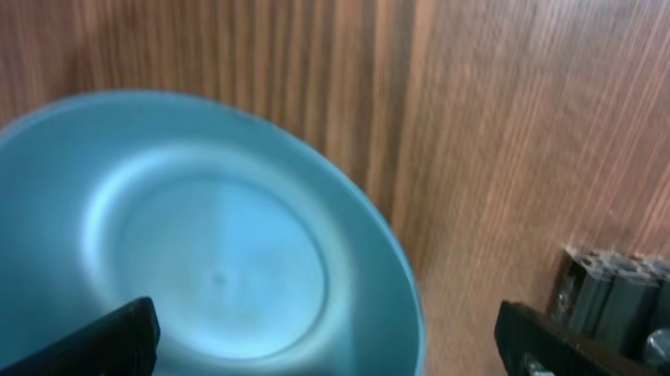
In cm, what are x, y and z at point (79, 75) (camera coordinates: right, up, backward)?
(-11.8, 5.2, -16.3)

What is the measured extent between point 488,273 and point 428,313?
1.47 inches

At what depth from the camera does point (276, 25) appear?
0.482 ft

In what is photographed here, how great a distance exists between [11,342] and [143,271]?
5.8cm

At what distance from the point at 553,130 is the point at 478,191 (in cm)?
4.0

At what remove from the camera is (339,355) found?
0.183m

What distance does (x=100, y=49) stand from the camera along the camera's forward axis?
0.158m

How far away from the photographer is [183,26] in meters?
0.151

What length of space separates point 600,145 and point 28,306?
265 millimetres

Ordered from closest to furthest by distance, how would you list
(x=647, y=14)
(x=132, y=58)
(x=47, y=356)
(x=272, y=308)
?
(x=47, y=356) → (x=647, y=14) → (x=132, y=58) → (x=272, y=308)

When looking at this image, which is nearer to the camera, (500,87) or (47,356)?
(47,356)

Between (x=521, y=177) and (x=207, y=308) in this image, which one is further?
(x=207, y=308)

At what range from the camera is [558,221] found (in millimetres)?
162

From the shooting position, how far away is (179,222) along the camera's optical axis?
0.175 meters

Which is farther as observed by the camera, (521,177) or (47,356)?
(521,177)

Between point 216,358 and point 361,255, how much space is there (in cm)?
10.6

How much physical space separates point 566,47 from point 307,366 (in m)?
0.193

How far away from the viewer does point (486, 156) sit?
156 mm

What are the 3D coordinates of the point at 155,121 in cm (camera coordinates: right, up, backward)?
(-7.6, 2.8, -15.0)

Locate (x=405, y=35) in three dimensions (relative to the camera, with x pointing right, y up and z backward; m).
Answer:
(0.029, 0.062, -0.144)

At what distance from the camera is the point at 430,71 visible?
14.7cm

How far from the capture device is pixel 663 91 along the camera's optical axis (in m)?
0.141

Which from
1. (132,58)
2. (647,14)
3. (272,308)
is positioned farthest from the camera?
(272,308)
